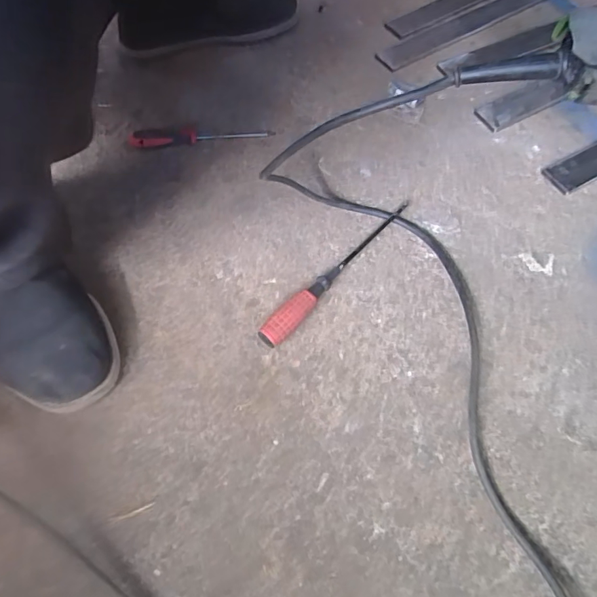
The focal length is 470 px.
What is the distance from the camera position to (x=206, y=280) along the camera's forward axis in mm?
491

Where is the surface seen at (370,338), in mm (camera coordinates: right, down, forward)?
(70, 36, 472)

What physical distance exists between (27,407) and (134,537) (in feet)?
0.500

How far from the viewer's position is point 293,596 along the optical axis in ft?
1.289

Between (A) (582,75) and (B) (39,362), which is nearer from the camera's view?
(A) (582,75)

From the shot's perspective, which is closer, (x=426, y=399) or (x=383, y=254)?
(x=426, y=399)

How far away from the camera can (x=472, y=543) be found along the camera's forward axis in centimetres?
41.2

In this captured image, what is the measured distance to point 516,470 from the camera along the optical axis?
43.5cm

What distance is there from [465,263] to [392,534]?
0.875 feet

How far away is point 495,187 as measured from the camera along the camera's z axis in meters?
0.549

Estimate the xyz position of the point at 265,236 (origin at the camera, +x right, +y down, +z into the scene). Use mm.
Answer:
(-38, -72, 516)

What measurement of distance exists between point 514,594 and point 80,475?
36.3cm

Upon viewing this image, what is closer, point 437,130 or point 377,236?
point 377,236

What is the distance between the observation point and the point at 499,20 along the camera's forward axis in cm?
69.9

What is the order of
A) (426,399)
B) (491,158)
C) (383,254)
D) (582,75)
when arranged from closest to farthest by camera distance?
(582,75), (426,399), (383,254), (491,158)

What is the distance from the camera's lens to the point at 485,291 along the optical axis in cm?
50.0

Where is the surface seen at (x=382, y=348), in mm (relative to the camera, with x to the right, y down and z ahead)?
(81, 45, 469)

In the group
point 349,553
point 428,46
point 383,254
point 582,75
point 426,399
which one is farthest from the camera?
point 428,46

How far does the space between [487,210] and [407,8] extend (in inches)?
15.58

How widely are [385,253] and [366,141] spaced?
0.159 m

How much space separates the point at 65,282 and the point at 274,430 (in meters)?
0.235

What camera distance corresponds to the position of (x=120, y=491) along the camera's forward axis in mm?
418

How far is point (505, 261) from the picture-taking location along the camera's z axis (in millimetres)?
513
